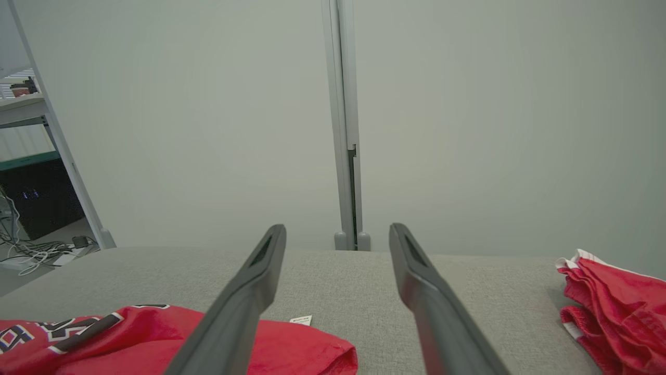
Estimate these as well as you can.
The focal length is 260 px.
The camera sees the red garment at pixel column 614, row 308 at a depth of 21.0 cm.
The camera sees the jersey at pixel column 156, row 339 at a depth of 22.1 cm.
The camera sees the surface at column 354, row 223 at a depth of 77.9 cm.
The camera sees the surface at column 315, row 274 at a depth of 38.4 cm.
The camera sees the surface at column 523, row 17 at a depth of 52.1 cm.
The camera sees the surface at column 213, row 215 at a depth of 86.7 cm.
